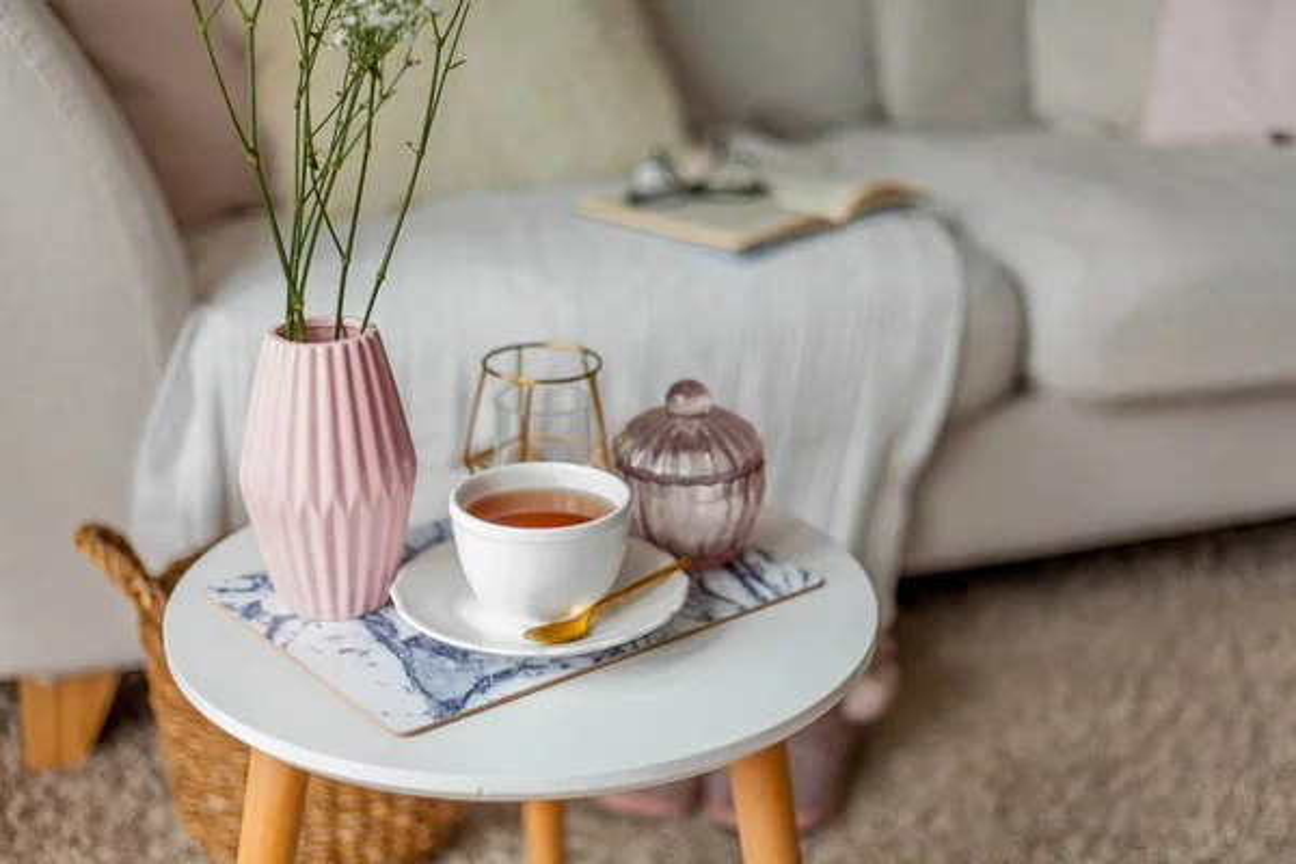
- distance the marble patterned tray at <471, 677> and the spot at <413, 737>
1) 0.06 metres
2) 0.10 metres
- 1)
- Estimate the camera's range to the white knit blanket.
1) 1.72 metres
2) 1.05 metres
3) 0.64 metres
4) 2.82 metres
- 1)
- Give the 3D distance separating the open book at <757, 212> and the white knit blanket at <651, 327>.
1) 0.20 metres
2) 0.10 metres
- 1)
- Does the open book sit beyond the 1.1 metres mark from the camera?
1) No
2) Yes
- 2)
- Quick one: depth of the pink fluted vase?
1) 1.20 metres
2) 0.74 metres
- 1)
